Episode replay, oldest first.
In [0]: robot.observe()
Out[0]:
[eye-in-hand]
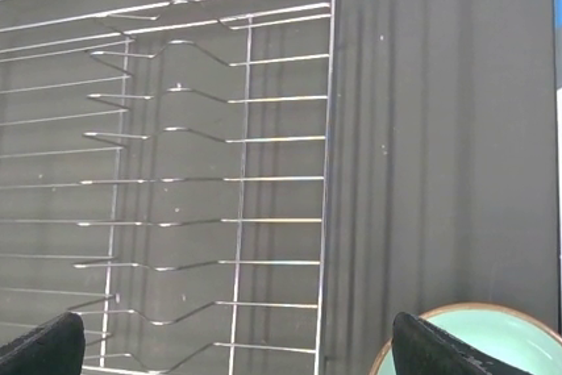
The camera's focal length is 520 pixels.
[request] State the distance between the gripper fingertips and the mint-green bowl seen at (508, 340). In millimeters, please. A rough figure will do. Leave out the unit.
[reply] 201
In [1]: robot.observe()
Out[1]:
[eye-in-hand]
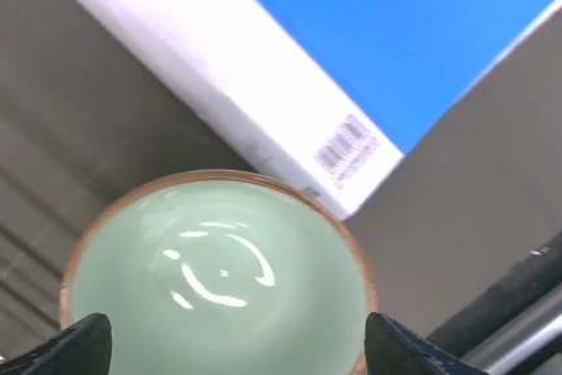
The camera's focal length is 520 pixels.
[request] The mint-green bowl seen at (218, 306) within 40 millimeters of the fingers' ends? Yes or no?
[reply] No
